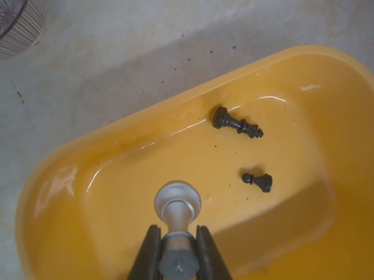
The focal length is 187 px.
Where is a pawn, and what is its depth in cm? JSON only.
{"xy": [259, 183], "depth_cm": 16.4}
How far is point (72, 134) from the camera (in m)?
0.177
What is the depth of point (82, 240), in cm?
15.9
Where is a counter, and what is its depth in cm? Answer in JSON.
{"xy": [145, 7], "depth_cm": 18.4}
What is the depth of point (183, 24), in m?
0.183
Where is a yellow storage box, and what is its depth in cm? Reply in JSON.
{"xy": [362, 137], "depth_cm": 13.3}
